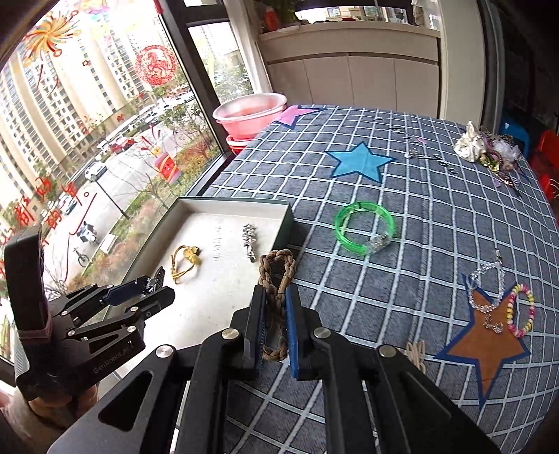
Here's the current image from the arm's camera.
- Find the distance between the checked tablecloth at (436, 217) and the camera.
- 23.1 cm
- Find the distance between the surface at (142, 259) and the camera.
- 28.8 cm
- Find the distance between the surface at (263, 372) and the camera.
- 18.3 cm
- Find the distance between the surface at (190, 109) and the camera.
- 97.9 cm
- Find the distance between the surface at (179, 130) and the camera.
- 95.4 cm
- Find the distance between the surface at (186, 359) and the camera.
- 6.4 cm
